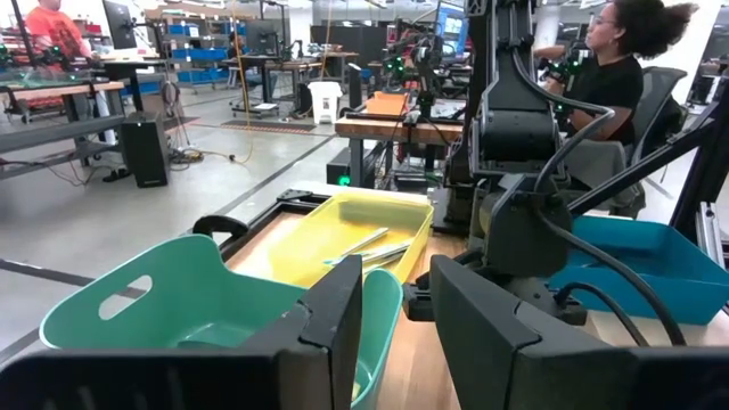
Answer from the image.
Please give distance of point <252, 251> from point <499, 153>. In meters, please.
0.44
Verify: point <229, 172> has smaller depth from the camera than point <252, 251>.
nope
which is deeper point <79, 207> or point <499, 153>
point <79, 207>
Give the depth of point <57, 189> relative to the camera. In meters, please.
3.05
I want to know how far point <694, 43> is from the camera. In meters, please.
3.23
